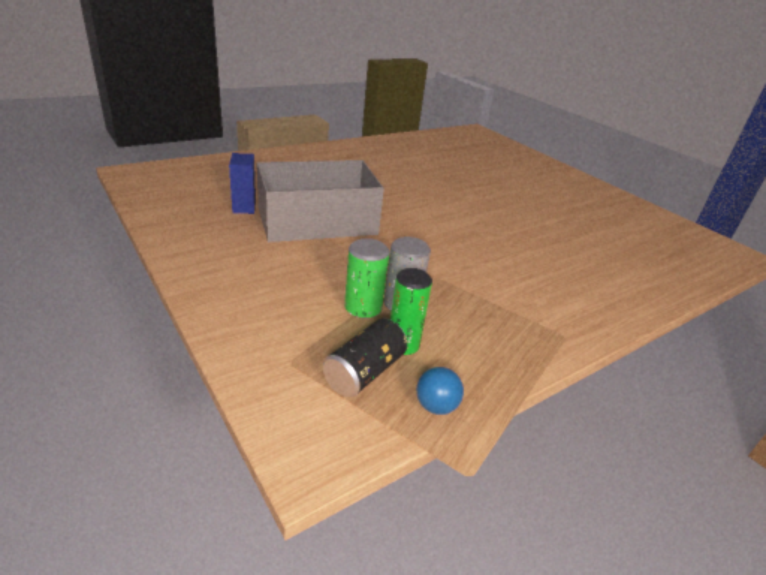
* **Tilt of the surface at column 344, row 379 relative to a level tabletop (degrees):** 89
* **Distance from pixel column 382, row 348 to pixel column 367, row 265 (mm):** 146
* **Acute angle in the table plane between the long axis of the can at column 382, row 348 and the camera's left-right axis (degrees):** 53
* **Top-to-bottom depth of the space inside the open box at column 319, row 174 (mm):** 108
